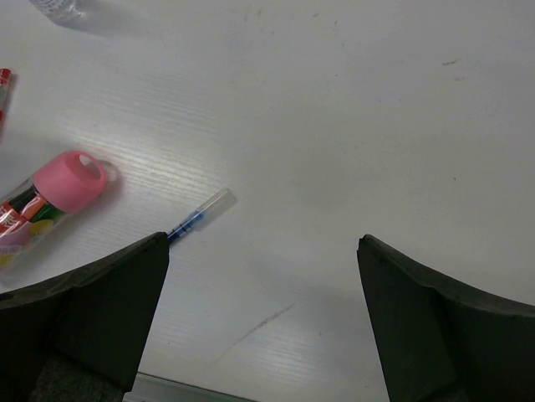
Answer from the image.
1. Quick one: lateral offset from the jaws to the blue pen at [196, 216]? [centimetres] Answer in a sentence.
Measured left/right from the fingertips, the blue pen at [196, 216] sits 6.1cm left.
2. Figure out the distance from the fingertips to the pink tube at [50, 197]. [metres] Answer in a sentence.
The pink tube at [50, 197] sits 0.189m from the gripper's fingertips.
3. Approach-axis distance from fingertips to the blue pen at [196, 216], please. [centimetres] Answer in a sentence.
Depth-wise, along the approach, the blue pen at [196, 216] lies in front of the fingers by 8.7cm.
